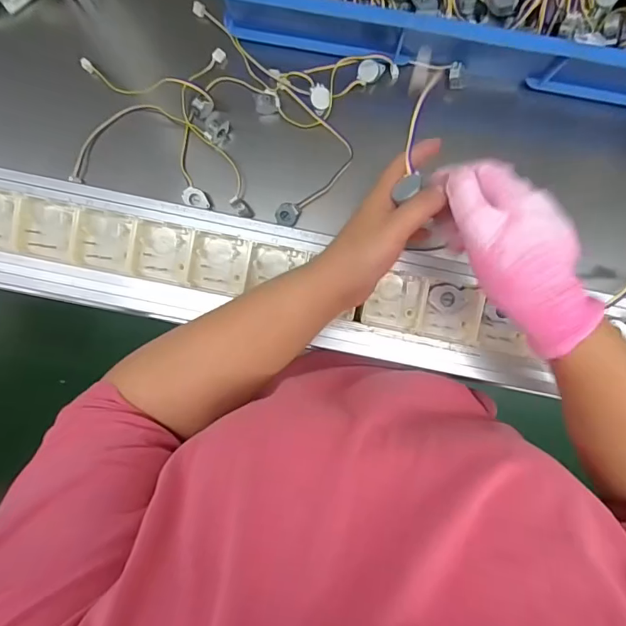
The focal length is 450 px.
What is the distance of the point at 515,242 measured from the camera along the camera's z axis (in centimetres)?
26.5

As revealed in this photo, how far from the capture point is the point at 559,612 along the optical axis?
19.6cm

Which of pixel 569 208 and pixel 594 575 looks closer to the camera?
pixel 594 575

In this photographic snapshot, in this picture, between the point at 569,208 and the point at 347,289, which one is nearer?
the point at 347,289

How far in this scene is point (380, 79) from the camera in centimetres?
53.7

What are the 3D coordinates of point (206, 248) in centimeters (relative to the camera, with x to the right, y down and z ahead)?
(-9.4, -5.8, 40.2)

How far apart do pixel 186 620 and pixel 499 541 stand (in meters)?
0.146

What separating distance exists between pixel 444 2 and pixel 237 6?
0.232 metres

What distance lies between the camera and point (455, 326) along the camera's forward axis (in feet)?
1.318

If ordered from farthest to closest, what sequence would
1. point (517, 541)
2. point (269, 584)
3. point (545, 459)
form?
point (545, 459)
point (517, 541)
point (269, 584)

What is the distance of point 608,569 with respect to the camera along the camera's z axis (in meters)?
0.211

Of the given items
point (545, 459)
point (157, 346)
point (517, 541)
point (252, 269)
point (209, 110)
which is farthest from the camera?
point (209, 110)

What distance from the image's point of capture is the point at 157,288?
1.554 ft

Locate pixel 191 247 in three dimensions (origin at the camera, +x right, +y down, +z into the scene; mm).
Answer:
(-105, -58, 393)

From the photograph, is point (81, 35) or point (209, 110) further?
point (81, 35)

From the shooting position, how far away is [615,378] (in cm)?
28.0

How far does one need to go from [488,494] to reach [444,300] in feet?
0.652

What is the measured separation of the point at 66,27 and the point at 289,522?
2.233 ft

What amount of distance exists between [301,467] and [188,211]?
0.262 metres

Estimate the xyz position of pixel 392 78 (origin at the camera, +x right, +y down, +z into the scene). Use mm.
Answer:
(97, -286, 534)

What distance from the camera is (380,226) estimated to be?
0.296 m

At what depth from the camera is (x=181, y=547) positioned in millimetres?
204

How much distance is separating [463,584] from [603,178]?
0.614m
